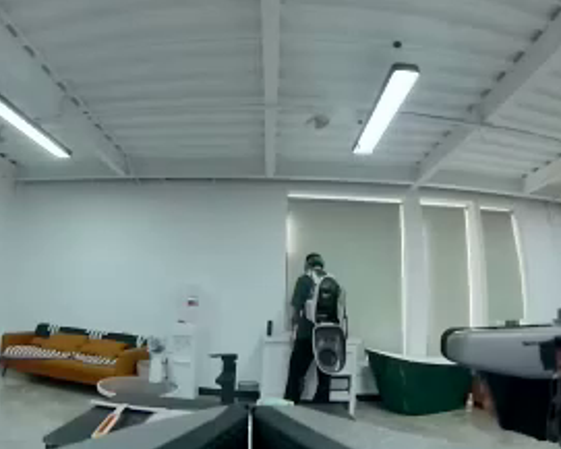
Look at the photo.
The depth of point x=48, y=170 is 3.829 m.
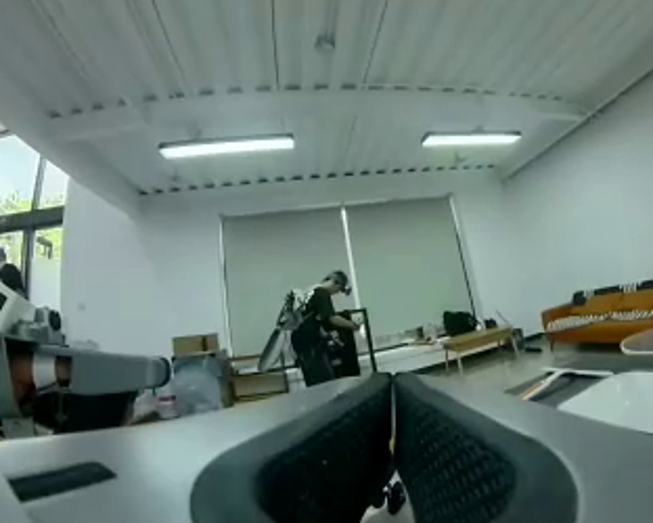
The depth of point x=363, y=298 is 4.461 m.
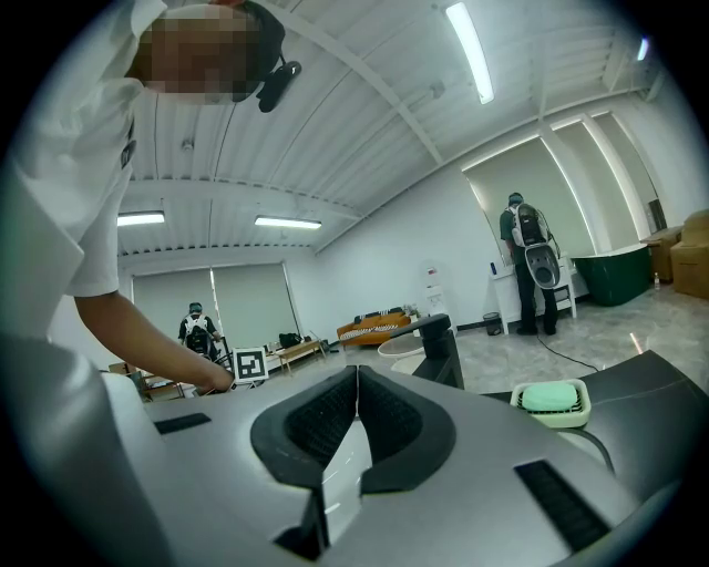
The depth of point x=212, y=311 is 2.808 m.
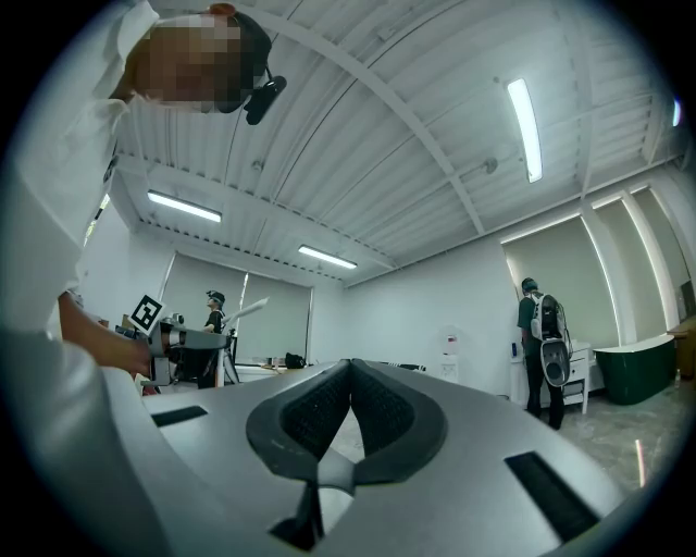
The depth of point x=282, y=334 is 3.772 m.
